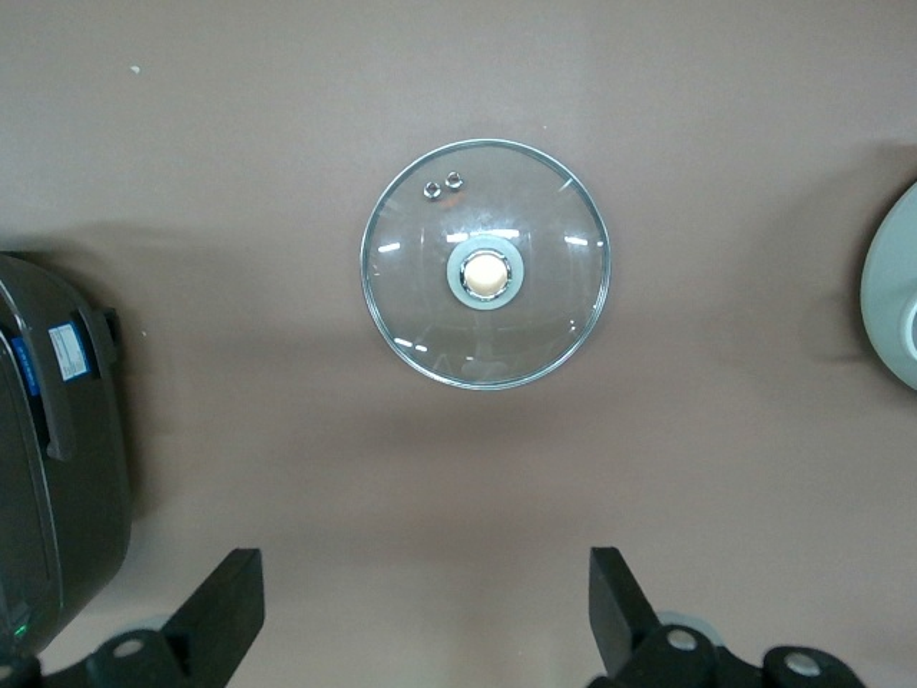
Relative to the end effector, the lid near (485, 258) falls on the right.
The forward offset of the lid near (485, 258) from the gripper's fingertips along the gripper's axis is 37 cm.
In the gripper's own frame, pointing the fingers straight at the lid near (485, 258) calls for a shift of 3 cm right and 12 cm up.
